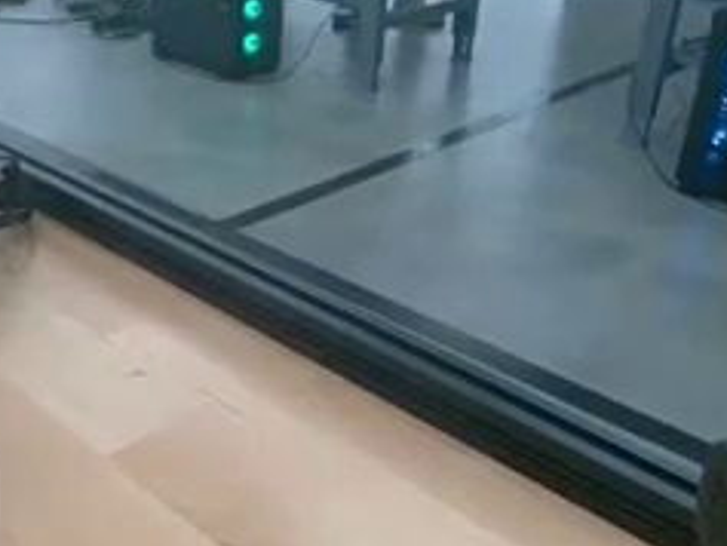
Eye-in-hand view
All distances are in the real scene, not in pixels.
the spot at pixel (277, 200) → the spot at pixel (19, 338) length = 2.161 m
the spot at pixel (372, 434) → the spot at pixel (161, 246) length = 0.159 m
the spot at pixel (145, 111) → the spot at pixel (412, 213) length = 1.054 m
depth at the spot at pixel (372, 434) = 0.372 m
